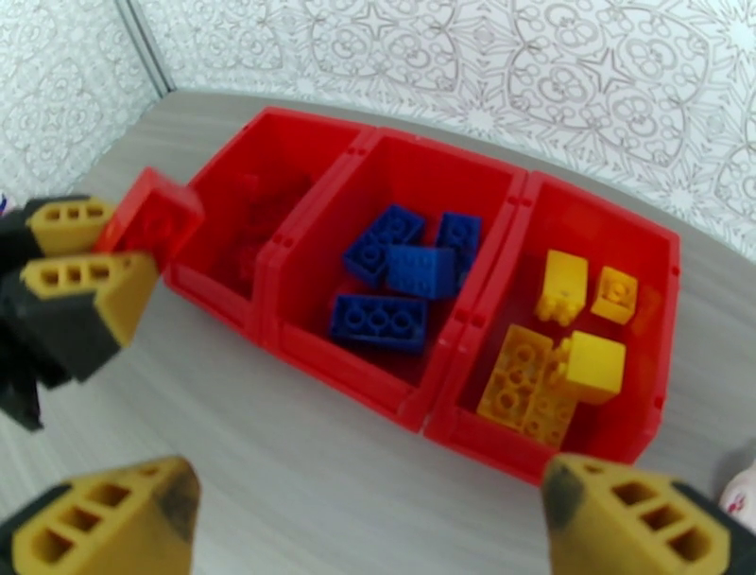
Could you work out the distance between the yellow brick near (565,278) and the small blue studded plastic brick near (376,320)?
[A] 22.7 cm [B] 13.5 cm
B
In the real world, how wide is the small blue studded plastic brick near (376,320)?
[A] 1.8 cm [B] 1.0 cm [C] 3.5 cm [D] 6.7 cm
C
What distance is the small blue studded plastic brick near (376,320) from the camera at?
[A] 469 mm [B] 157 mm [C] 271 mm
C
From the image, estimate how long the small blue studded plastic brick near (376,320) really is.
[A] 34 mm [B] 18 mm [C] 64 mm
C
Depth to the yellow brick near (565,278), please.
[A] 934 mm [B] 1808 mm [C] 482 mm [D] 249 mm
D
